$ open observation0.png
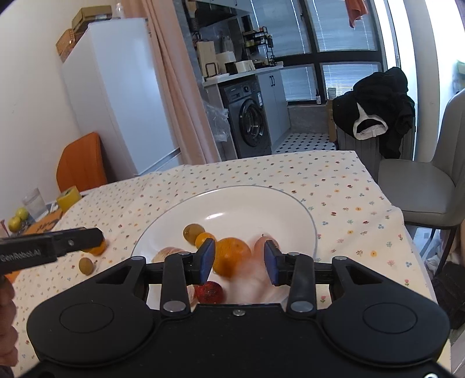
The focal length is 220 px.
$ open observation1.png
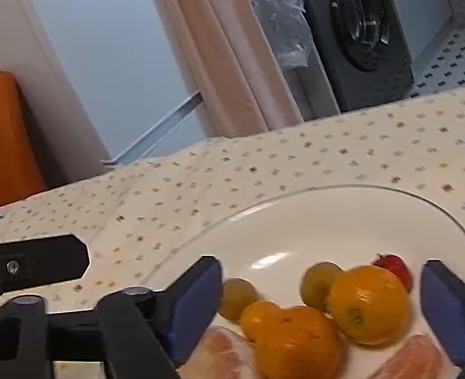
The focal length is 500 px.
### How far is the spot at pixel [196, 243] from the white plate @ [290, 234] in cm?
A straight line from the spot at pixel [196, 243] to the white plate @ [290, 234] would be 6.2 cm long.

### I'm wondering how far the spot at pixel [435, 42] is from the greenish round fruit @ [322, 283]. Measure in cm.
The real-world distance between the greenish round fruit @ [322, 283] and the spot at pixel [435, 42] is approximately 237.5 cm.

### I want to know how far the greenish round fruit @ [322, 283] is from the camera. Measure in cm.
The distance from the camera to the greenish round fruit @ [322, 283] comes out to 24.9 cm.

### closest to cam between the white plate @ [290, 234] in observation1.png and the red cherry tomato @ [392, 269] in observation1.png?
Of the white plate @ [290, 234] in observation1.png and the red cherry tomato @ [392, 269] in observation1.png, the one in front from the camera's view is the red cherry tomato.

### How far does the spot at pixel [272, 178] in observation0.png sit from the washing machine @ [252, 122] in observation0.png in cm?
distance from the washing machine @ [252, 122] in observation0.png to the spot at pixel [272, 178] in observation0.png is roughly 157.6 cm

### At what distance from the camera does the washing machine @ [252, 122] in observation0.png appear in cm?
Measured from the camera, the washing machine @ [252, 122] in observation0.png is 183.8 cm away.

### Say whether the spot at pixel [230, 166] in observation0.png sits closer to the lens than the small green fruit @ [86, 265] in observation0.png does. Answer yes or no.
No

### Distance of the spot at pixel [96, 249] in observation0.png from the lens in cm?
The z-distance from the camera to the spot at pixel [96, 249] in observation0.png is 28.4 cm.

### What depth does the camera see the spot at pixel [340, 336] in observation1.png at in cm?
Seen from the camera, the spot at pixel [340, 336] in observation1.png lies at a depth of 22.9 cm.

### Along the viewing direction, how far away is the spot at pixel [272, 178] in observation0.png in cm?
The camera sees the spot at pixel [272, 178] in observation0.png at a depth of 37.7 cm.

